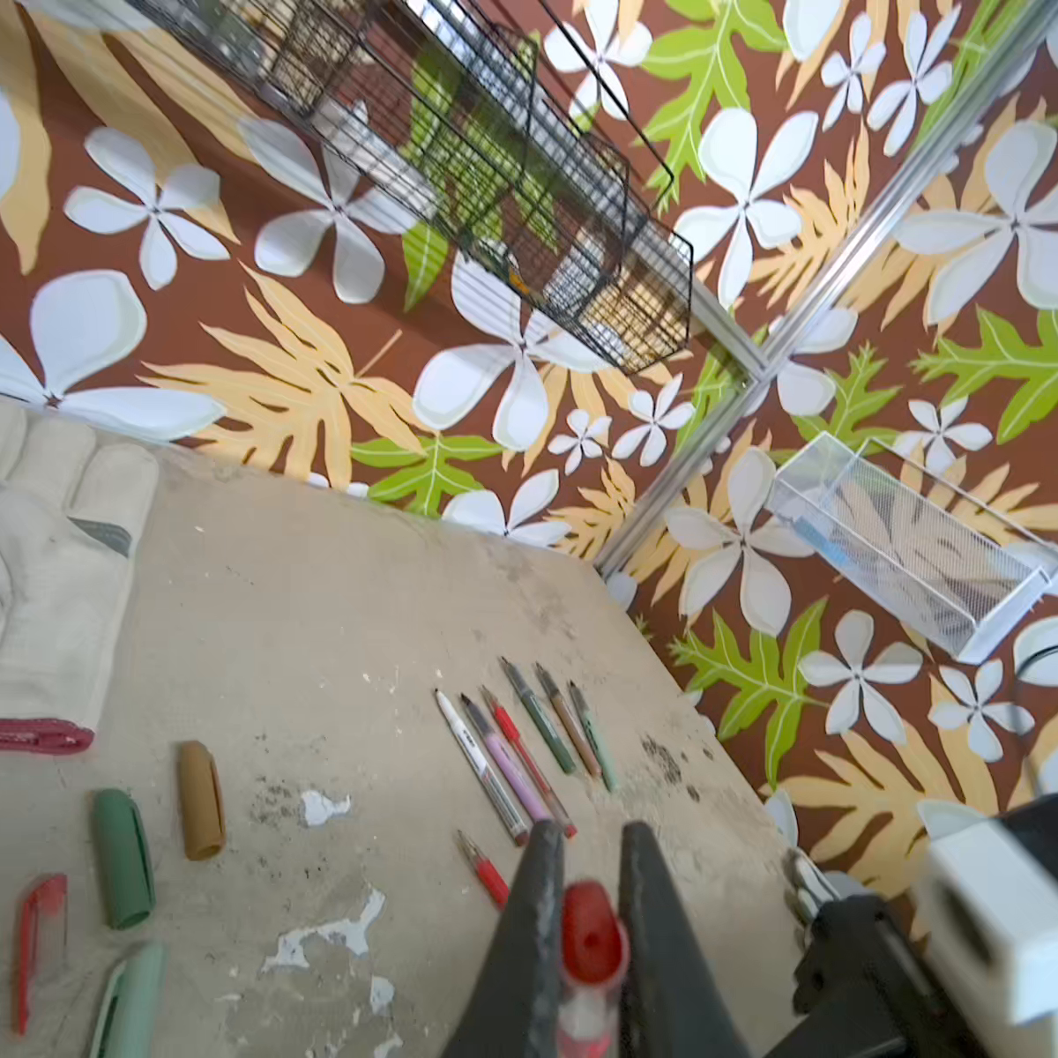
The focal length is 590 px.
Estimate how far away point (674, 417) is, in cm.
89.1
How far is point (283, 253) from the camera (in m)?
0.492
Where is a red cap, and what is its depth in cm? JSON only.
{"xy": [595, 942], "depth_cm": 7.4}
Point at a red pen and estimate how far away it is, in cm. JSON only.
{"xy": [507, 725], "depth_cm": 49.8}
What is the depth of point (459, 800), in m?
0.416
